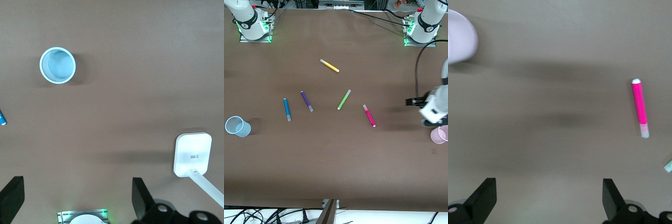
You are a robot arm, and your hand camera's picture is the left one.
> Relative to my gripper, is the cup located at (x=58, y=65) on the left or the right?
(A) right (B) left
B
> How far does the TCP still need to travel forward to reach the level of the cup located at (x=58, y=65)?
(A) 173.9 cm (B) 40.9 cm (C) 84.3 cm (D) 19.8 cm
B
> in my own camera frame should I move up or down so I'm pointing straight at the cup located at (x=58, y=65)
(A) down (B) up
B
